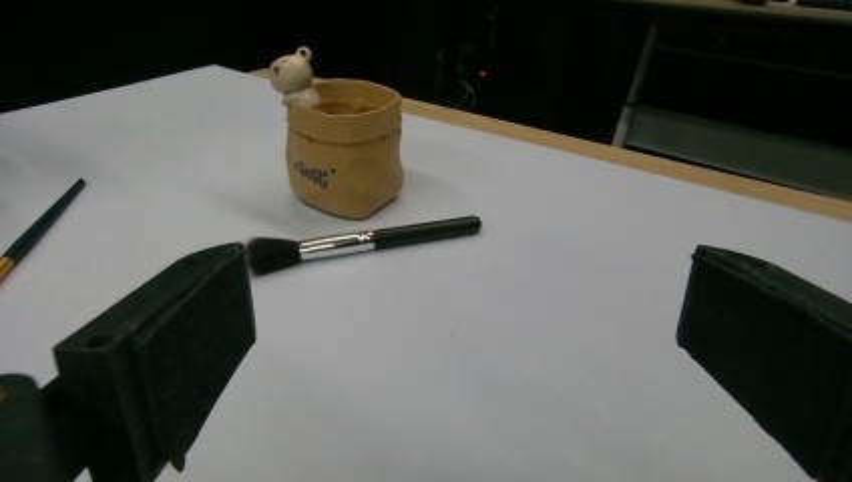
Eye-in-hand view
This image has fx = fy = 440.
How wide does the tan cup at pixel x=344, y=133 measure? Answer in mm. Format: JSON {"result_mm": 75}
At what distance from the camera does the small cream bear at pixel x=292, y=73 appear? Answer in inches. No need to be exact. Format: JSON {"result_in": 11}
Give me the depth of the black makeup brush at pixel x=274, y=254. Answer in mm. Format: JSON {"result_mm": 253}
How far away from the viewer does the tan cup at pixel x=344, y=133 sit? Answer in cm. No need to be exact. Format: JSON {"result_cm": 27}
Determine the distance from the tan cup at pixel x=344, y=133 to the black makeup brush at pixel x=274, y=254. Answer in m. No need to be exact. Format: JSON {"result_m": 0.08}
